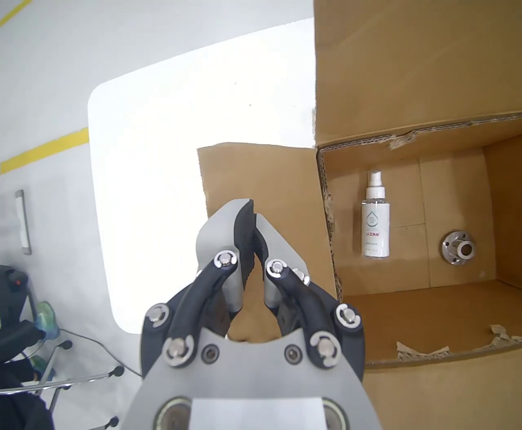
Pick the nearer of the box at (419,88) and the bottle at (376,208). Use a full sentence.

Of the box at (419,88) and the bottle at (376,208), the one in front from the camera's view is the box.

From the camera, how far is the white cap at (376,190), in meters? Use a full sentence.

The distance from the camera to the white cap at (376,190) is 0.298 m.

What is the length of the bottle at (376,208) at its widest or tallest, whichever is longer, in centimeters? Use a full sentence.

The real-world length of the bottle at (376,208) comes to approximately 13.8 cm.

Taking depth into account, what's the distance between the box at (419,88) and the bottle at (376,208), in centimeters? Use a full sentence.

A string stretched from the box at (419,88) to the bottle at (376,208) would measure 18.4 cm.

